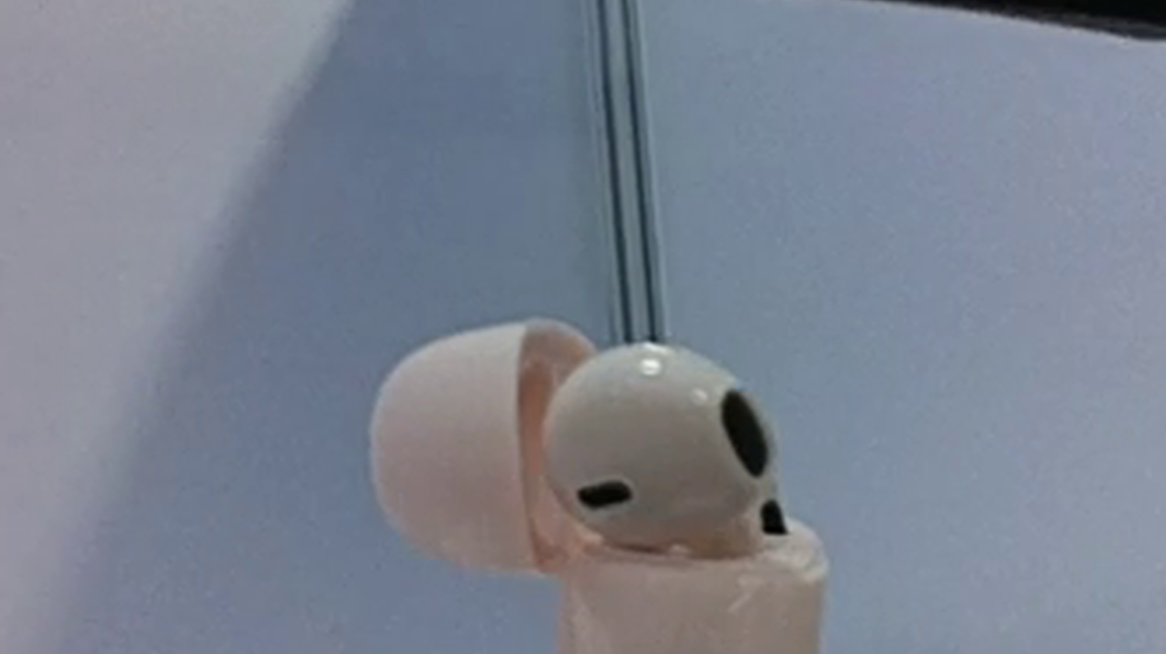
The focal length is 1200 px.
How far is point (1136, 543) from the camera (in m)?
0.746
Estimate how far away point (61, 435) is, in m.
0.529
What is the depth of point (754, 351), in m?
0.905
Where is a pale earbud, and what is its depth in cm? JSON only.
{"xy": [660, 449], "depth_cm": 8.1}
